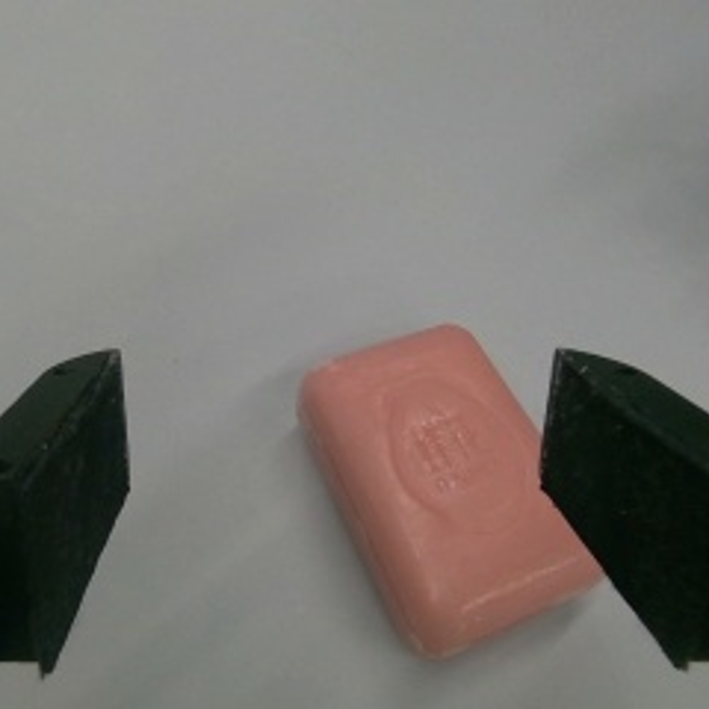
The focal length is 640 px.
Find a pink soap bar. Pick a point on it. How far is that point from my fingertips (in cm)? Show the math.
Where the fingertips would meet: pixel (327, 391), depth ≈ 11.2 cm
Pink soap bar: pixel (415, 420), depth ≈ 16.1 cm
Ahead = object depth - fingertip depth = 16.1 - 11.2 = 4.9 cm
Right of the fingertips ≈ 2.7 cm
Down from the fingertips ≈ 1.0 cm
Distance = √(ahead² + right² + down²) = √(4.9² + 2.7² + 1.0²) = 5.7 cm
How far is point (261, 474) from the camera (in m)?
0.180
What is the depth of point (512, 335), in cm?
20.9
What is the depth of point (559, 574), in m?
0.143
